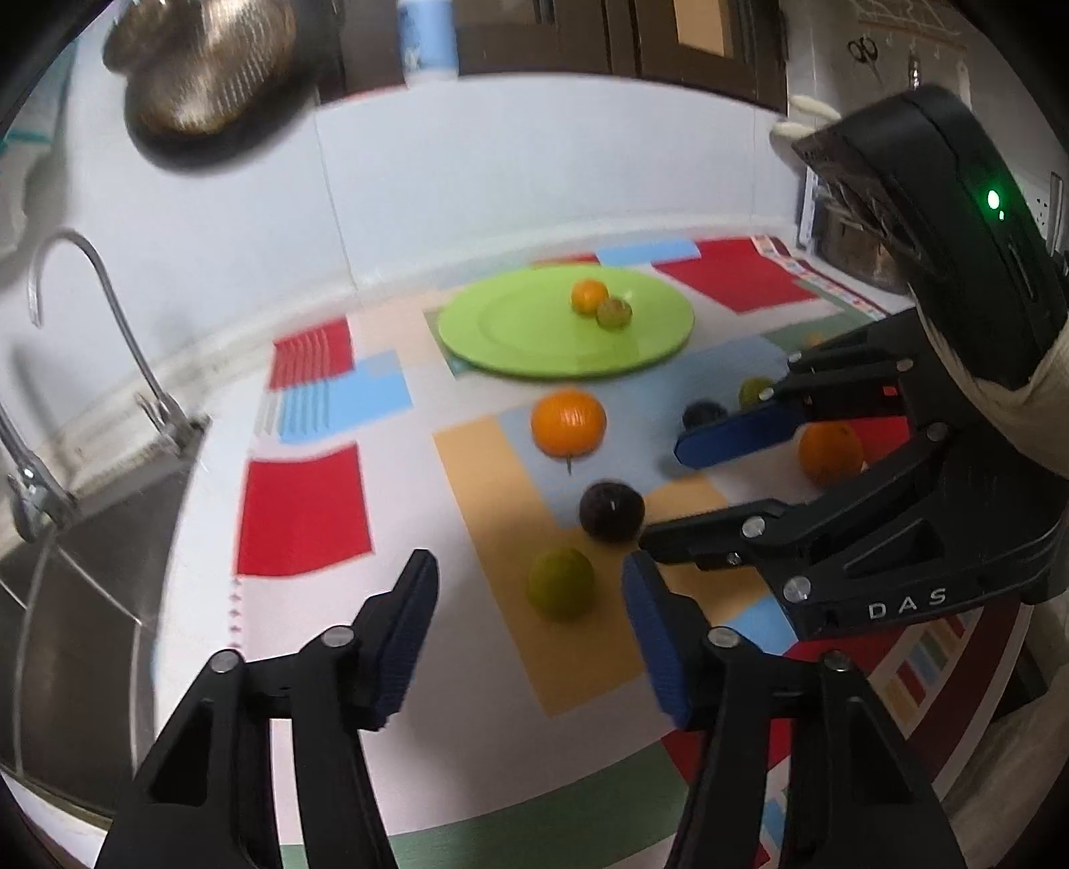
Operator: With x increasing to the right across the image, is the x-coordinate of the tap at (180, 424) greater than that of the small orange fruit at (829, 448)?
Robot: No
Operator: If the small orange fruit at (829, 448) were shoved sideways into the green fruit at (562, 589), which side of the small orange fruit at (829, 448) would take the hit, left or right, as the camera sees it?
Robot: Left
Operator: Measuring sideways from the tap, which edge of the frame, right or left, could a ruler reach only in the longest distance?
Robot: Right
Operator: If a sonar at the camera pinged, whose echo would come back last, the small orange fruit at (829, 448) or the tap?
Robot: The tap
